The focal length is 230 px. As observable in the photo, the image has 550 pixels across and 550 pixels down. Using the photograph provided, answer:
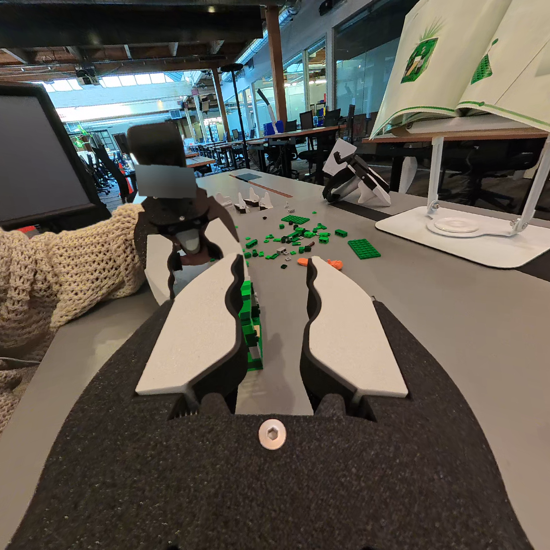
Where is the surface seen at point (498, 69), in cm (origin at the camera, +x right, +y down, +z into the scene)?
(24.3, -22.3, 25.1)

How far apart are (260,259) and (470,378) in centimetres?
31.1

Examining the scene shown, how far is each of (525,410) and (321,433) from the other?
212 millimetres

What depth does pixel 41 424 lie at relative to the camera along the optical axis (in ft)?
0.666

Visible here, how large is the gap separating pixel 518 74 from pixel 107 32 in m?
5.773

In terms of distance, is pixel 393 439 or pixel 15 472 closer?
pixel 393 439

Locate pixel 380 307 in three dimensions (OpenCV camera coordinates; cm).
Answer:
(4.1, 1.3, 9.0)

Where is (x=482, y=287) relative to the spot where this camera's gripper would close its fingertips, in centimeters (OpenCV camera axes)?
(24.7, 2.5, 13.1)

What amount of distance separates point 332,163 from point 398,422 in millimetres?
3628

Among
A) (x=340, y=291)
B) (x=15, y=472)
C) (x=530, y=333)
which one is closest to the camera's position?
(x=340, y=291)

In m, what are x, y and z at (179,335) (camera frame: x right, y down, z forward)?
(-0.032, 0.020, 0.077)

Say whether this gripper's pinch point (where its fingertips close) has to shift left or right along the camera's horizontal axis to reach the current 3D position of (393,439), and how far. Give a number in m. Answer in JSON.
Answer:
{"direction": "right", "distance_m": 0.025}

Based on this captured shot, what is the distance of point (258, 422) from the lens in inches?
2.03

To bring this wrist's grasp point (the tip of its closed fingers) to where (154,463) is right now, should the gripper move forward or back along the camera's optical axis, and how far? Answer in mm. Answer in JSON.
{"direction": "back", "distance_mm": 98}

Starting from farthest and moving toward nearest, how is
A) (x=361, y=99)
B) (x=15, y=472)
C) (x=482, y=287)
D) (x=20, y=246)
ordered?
(x=361, y=99), (x=20, y=246), (x=482, y=287), (x=15, y=472)

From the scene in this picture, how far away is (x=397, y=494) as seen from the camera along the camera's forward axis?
42 millimetres

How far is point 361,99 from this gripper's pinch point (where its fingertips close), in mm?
5994

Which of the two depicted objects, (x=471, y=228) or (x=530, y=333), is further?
(x=471, y=228)

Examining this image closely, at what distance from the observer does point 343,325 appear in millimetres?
81

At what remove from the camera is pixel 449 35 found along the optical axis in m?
0.298

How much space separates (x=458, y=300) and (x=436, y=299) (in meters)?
0.021

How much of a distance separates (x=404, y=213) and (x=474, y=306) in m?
0.293

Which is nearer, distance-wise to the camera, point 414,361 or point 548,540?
point 414,361

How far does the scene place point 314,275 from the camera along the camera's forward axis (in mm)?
109

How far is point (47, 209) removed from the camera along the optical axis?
0.627 meters

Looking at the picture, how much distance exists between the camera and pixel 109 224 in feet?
1.089

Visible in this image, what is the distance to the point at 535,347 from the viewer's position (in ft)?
0.664
